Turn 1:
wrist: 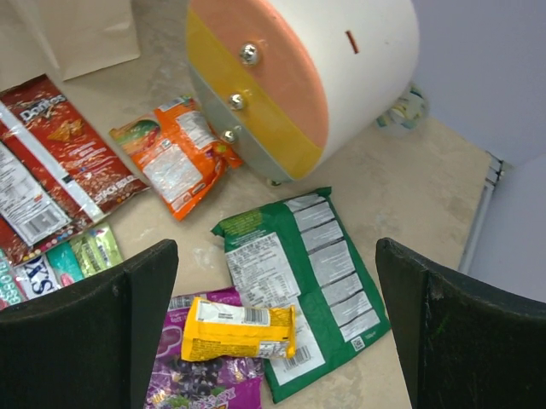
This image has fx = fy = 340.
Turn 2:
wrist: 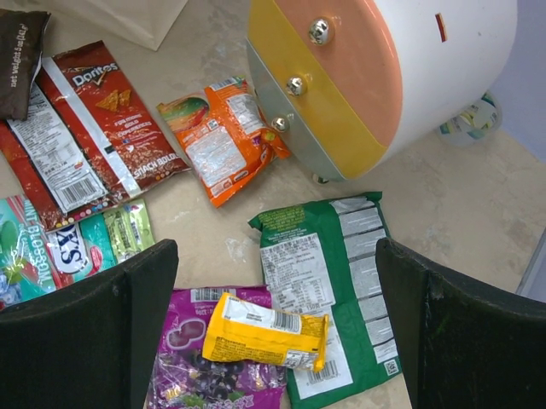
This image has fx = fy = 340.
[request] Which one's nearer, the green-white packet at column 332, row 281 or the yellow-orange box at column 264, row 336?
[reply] the yellow-orange box
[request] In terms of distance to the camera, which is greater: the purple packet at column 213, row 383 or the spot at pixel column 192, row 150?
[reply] the spot at pixel column 192, row 150
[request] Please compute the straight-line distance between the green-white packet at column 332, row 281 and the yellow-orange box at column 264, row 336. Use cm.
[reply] approx. 12.0 centimeters
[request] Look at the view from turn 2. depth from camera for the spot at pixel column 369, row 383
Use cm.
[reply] approx. 39.4 centimeters
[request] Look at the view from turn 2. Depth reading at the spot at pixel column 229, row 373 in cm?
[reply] approx. 33.4 centimeters
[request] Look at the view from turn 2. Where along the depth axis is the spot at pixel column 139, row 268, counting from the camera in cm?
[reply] approx. 10.9 centimeters
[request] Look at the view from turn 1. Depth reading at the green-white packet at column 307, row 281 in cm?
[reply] approx. 45.6 centimeters
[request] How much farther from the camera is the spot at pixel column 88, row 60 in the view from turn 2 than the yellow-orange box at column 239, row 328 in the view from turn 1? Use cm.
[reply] 8.8 centimeters
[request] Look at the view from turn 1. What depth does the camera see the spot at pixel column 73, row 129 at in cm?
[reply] approx. 45.5 centimeters
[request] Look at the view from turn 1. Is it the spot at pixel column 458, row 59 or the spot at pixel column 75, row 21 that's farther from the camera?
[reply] the spot at pixel column 458, row 59
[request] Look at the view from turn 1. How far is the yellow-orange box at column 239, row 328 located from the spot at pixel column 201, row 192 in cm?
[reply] approx. 19.1 centimeters
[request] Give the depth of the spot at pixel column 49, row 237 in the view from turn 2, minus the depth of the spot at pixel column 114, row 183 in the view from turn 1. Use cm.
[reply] -7.3 centimeters
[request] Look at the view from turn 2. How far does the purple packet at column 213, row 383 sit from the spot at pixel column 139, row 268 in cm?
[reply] approx. 26.2 centimeters
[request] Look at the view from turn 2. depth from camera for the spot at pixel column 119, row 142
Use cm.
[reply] approx. 41.4 centimeters
